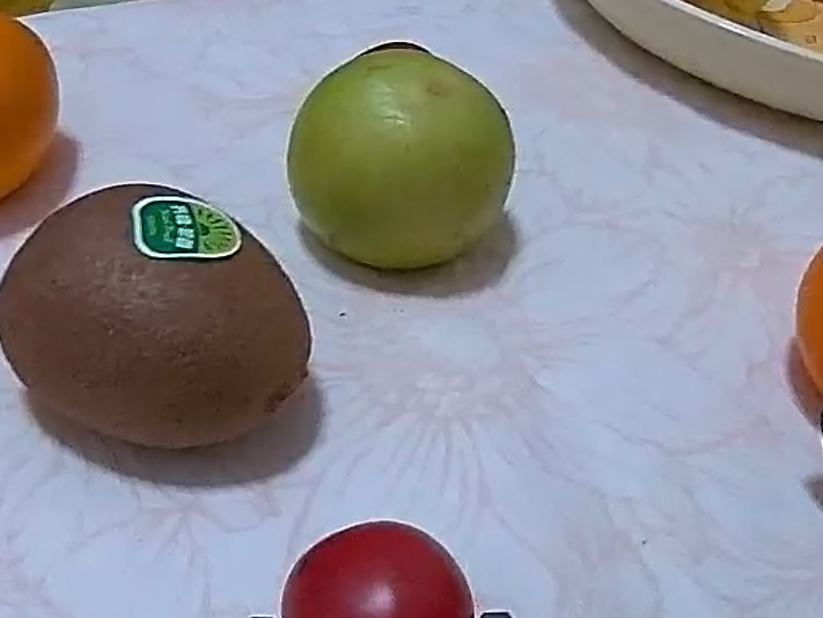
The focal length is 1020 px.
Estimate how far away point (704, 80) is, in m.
0.326
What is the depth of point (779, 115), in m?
0.316
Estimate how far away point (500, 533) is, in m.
0.193
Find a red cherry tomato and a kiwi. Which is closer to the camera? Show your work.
Red cherry tomato: at (379, 609), depth ≈ 14.4 cm
Kiwi: at (146, 316), depth ≈ 17.7 cm
Compare the depths: 14.4 < 17.7
Closer: red cherry tomato
